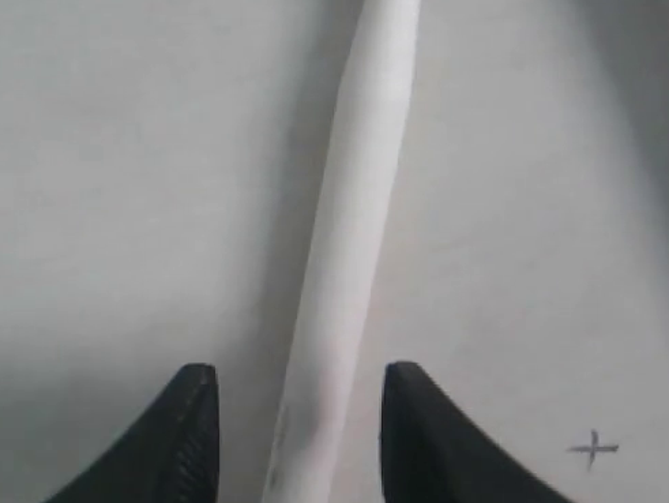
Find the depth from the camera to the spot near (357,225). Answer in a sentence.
I'd estimate 5.4in.
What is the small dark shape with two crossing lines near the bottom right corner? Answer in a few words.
A plus-shaped mark
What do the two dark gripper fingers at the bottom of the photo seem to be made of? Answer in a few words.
Black plastic or rubber, by the look of it
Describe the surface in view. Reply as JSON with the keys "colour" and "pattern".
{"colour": "pale grey or white", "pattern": "mostly plain"}
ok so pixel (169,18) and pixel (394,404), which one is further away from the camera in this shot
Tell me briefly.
Pixel (169,18), by depth.
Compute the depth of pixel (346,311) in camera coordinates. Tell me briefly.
5.6in, roughly.
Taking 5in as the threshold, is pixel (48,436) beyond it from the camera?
yes
